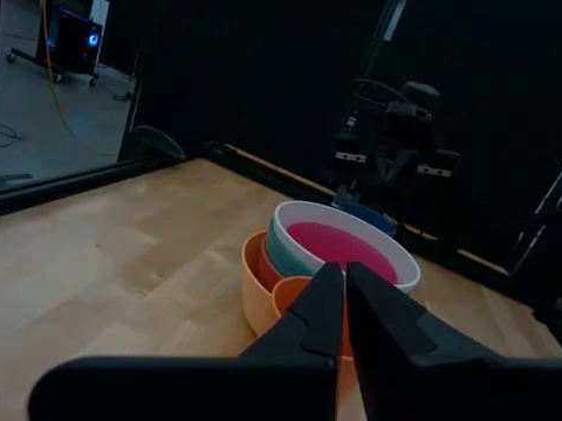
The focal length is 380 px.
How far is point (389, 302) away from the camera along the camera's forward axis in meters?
0.08

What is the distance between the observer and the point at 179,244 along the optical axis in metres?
0.45

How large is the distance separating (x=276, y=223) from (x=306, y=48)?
87.7 cm

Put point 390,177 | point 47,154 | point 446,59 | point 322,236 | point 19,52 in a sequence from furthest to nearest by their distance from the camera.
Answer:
1. point 19,52
2. point 47,154
3. point 446,59
4. point 390,177
5. point 322,236

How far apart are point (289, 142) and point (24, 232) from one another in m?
0.82

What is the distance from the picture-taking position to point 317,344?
61 millimetres

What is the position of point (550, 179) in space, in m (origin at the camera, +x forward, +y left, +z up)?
(1.055, -0.793, 0.091)

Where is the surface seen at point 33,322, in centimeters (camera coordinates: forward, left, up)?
(28.4, 17.9, -8.1)

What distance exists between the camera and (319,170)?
1055mm

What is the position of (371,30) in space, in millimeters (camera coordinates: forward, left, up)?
(1044, -254, 502)

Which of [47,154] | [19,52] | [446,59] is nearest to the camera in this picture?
[446,59]

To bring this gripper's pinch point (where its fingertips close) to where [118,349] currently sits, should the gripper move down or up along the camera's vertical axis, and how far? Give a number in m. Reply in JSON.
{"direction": "down", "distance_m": 0.083}

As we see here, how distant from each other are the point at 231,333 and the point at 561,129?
113.8cm

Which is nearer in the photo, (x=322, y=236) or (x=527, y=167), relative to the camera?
(x=322, y=236)

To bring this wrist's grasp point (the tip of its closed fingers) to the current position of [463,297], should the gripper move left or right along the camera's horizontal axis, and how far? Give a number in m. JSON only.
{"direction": "right", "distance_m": 0.289}

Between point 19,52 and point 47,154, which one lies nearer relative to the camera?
point 47,154

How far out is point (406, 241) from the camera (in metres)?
0.73

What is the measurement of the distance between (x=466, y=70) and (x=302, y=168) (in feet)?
1.79

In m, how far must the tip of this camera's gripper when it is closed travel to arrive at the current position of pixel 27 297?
0.29

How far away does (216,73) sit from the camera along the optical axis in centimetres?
112.8

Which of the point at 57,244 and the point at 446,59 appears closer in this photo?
the point at 57,244

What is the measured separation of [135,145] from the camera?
2.178 ft

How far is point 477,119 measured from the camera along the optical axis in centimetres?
106.3

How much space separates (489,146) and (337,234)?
875mm

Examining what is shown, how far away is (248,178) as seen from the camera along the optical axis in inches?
30.39

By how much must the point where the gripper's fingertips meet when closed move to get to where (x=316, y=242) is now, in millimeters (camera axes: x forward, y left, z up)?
(305, -22, -15)

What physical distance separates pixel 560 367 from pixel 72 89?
442.3 cm
